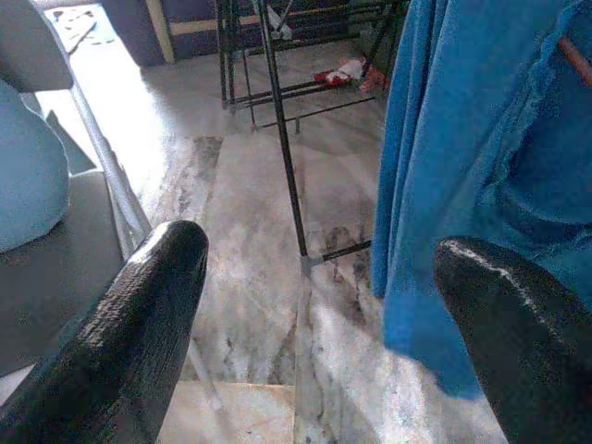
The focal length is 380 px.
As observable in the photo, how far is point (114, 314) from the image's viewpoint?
6.2 cm

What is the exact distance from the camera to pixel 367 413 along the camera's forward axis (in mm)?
800

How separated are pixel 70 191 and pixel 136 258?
0.70m

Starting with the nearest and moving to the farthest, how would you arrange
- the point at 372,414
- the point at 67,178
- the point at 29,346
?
the point at 29,346, the point at 67,178, the point at 372,414

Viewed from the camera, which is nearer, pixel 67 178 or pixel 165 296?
pixel 165 296

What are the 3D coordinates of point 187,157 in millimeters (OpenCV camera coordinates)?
(-402, -221, 1332)

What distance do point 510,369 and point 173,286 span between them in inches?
2.65

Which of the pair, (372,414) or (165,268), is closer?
(165,268)

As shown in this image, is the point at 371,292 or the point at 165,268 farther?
the point at 371,292

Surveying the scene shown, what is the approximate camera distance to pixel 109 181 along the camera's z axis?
2.062ft

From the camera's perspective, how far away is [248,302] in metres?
0.96

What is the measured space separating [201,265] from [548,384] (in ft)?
0.25

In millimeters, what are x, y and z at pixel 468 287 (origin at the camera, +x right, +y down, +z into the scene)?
(38, 15, 87)

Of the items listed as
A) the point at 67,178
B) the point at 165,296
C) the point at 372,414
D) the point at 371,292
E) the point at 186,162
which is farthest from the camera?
the point at 186,162

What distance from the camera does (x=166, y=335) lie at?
0.07 m

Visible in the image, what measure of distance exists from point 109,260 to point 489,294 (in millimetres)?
588

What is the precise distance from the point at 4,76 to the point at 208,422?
71.5cm

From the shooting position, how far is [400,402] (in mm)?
813

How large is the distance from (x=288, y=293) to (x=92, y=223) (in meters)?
0.51

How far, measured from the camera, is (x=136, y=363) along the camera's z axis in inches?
2.42

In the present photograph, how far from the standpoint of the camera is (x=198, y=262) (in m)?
0.09

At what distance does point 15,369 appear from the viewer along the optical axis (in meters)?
0.47

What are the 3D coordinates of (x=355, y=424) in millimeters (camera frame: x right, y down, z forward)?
(114, 426, 787)
